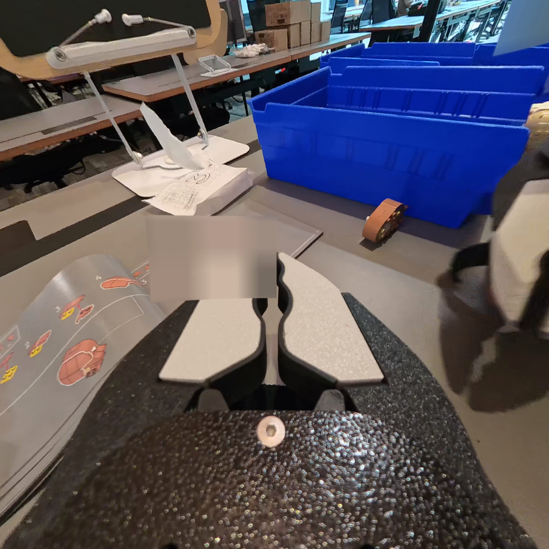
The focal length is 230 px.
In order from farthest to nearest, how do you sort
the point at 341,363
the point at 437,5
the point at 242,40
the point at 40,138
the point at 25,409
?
1. the point at 242,40
2. the point at 40,138
3. the point at 437,5
4. the point at 25,409
5. the point at 341,363

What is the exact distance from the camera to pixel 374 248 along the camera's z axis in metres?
0.24

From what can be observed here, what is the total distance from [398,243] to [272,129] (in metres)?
0.21

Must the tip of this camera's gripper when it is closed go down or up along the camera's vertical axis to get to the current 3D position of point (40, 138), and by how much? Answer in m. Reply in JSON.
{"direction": "up", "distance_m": 0.627}

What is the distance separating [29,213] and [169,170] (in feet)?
0.73

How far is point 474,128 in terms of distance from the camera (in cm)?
18.1

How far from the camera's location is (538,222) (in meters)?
0.12

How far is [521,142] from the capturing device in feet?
0.56

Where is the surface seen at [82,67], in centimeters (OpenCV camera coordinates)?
(-26.8, -28.9, 32.2)

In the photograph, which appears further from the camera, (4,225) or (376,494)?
(4,225)

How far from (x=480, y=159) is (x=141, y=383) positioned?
277mm

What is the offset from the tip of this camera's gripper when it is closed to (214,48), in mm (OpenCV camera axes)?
(-401, -1506, 1401)

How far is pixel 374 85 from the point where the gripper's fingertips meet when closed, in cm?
40.1

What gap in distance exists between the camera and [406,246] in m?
0.24

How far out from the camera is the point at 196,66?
1.72m

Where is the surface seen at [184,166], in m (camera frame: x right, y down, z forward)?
(-0.147, -0.176, 0.376)

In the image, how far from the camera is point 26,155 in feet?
4.13

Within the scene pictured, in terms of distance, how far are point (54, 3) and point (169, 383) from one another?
0.50 metres

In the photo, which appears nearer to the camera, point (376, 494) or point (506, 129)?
point (376, 494)

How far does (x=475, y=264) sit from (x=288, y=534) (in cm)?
23.5

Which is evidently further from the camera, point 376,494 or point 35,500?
point 35,500

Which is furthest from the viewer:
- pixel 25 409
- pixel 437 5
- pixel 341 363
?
pixel 437 5

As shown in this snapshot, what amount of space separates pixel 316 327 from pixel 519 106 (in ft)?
1.41

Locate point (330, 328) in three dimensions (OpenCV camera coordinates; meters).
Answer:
(0.019, 0.018, 0.079)

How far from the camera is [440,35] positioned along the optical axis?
3.56m

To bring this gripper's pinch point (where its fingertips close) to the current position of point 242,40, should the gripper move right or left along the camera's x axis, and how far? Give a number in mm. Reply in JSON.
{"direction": "left", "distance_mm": 315}

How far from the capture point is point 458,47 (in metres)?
0.53
